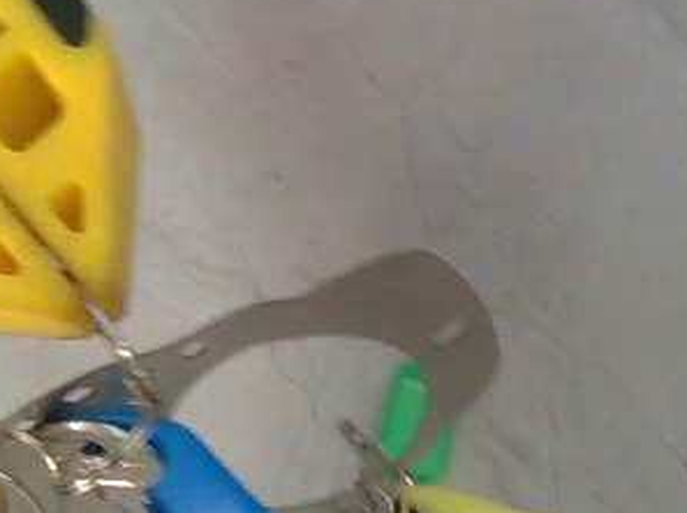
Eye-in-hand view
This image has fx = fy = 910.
> How far off is the blue key seen at <202, 486> from the green key seen at <410, 421> (centimeters)? A rough figure will do.
19 centimeters
> Could you check which is nearer to the camera, the spot at <387, 387> or the blue key seen at <202, 486>?
the blue key seen at <202, 486>
> Depth to the green key seen at <410, 421>, please. Give it in centimeters. A rough figure will do.
31 centimeters
> Tell me the distance from the camera to the spot at <170, 287>. Give it in centimeters. A rough figure will do.
34 centimeters
